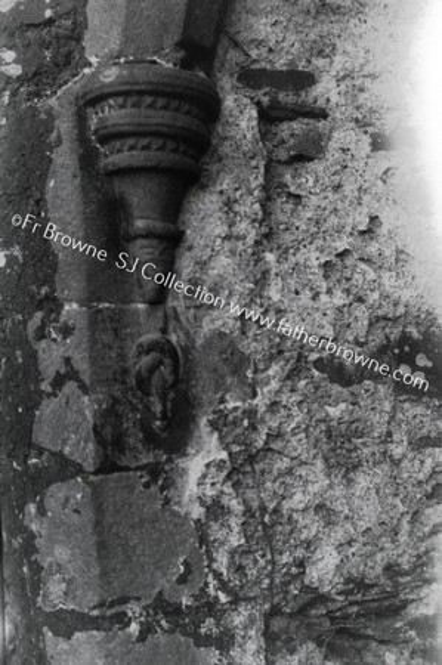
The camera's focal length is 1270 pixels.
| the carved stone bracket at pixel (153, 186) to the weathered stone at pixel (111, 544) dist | 2 feet |
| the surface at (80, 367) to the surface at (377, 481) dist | 2 feet |
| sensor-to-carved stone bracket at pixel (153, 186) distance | 7 feet |
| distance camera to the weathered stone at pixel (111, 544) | 6 feet |
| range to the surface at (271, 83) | 7 feet |
